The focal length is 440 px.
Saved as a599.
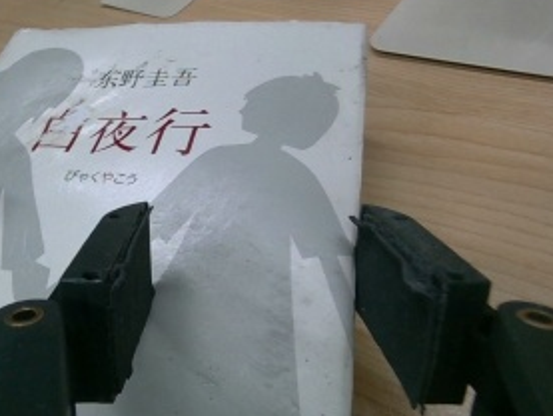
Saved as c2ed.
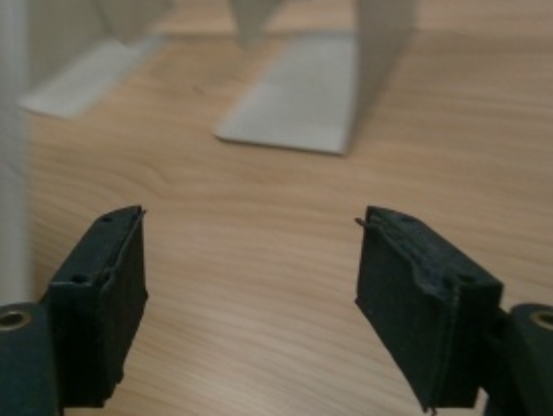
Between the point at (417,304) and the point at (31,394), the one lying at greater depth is the point at (417,304).
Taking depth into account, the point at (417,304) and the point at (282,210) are 13 centimetres apart.
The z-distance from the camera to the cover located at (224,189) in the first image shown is 12 centimetres.
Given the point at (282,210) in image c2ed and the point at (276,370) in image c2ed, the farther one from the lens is the point at (282,210) in image c2ed.
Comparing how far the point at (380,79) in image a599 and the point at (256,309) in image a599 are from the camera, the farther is the point at (380,79) in image a599.
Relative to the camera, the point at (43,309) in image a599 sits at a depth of 6 centimetres.
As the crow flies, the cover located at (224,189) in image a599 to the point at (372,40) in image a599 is 14 centimetres.
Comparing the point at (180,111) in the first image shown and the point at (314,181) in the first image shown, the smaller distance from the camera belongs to the point at (314,181) in the first image shown.
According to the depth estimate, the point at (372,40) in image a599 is 22 centimetres from the camera.
